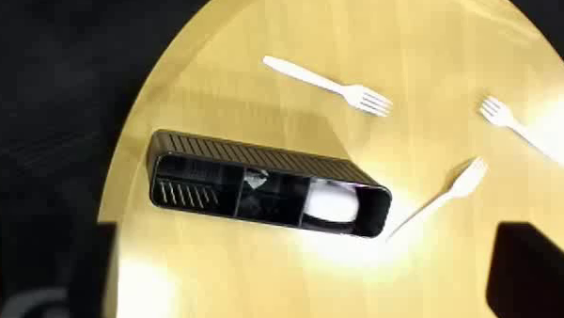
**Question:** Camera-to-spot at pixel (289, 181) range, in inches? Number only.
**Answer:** 32.8

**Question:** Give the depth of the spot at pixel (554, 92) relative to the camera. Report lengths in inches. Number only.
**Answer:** 36.7

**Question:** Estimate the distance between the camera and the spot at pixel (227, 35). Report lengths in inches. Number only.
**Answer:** 31.0

